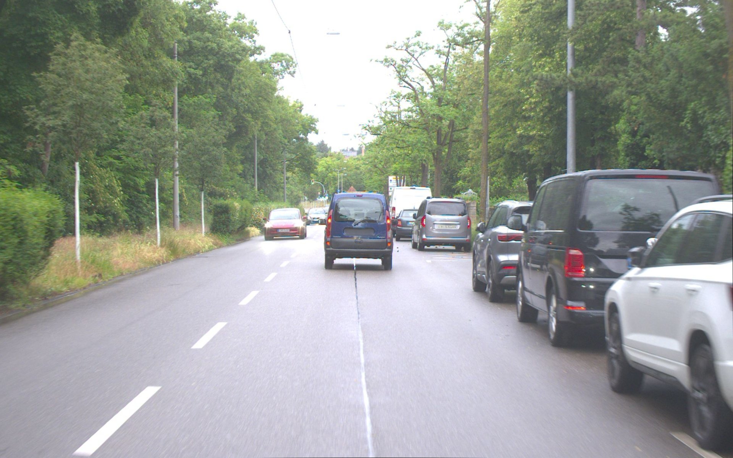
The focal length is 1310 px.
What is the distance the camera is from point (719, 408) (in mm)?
8135

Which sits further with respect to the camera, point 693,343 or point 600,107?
point 600,107

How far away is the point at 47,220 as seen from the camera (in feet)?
66.3

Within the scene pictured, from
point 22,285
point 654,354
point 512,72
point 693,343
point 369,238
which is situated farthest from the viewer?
point 512,72

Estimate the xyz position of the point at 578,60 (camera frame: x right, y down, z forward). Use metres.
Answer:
(7.79, -5.89, 47.36)

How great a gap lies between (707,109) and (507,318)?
12438 millimetres

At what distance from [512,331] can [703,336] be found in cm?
739

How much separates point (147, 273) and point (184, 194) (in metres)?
47.5

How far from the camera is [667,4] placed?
156ft

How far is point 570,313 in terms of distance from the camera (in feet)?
45.5

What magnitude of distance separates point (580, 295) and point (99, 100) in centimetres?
1535

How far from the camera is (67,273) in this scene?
953 inches

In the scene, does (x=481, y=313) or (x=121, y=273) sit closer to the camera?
(x=481, y=313)

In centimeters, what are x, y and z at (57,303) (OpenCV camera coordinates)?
(-506, 130, 2156)

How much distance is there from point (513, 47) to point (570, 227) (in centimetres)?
4904

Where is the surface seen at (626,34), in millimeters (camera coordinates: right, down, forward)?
(9168, -6612, 45753)

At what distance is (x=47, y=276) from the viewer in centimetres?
2260

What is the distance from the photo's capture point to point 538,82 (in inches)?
2048

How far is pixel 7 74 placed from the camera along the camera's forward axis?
43806 millimetres

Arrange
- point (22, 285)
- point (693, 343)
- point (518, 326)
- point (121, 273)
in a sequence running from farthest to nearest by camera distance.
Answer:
point (121, 273) > point (22, 285) > point (518, 326) > point (693, 343)

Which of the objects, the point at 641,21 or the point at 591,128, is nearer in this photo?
the point at 641,21

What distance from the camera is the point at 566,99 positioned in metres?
48.0

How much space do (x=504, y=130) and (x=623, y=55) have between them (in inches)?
769
